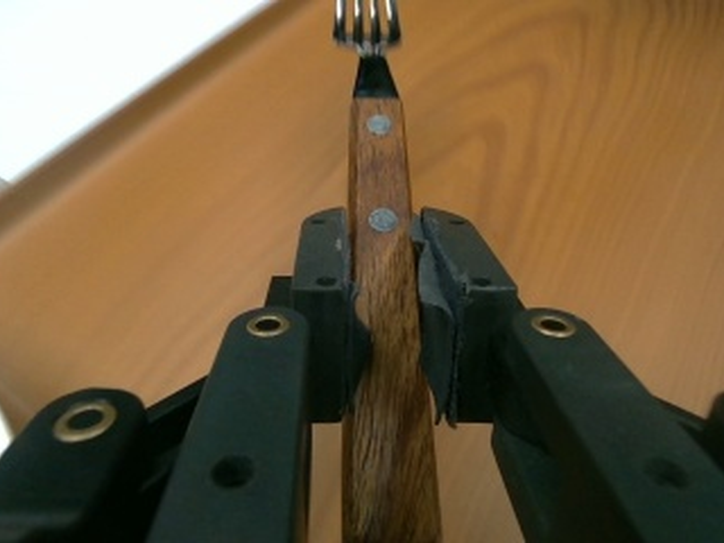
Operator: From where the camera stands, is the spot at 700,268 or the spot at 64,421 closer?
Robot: the spot at 64,421
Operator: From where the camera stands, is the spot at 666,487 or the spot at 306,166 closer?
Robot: the spot at 666,487
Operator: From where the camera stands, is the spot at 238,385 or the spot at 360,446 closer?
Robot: the spot at 238,385
